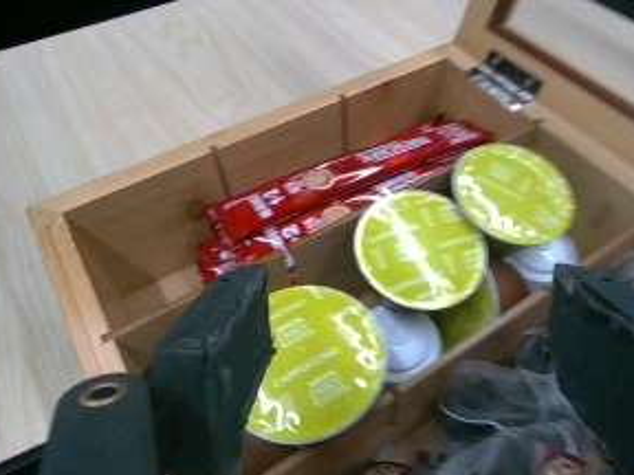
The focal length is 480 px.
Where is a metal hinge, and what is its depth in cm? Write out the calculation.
Location: (498, 75)
Edges: (493, 97), (517, 66)
Span in the image = sqrt((517 - 493)^2 + (97 - 66)^2) = 39 px
True span: about 2.1 cm
Depth = focal length * true span / span in the image = 480 * 2.1 / 39 = 25.8 cm
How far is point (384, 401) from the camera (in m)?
0.149
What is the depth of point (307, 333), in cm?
15.4
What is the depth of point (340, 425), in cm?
13.8
